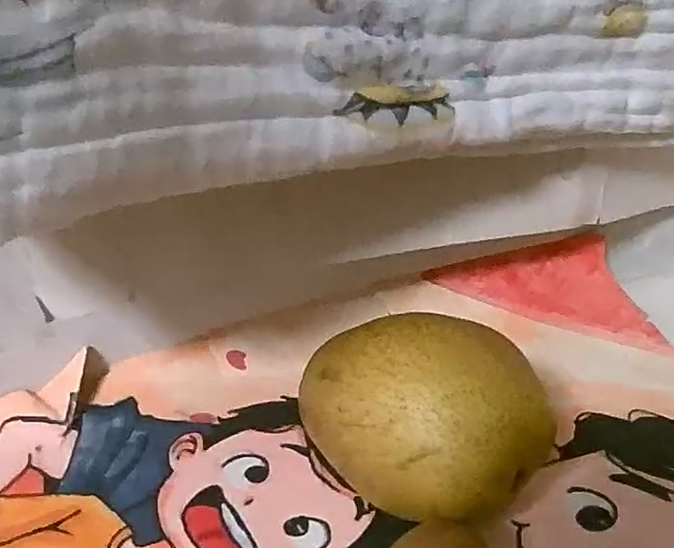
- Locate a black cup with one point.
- I can't tell, because I don't see any black cup.
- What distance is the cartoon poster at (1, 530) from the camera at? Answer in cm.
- It's roughly 18.9 centimeters from the lens.
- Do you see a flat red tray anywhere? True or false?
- false
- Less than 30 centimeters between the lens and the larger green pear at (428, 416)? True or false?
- true
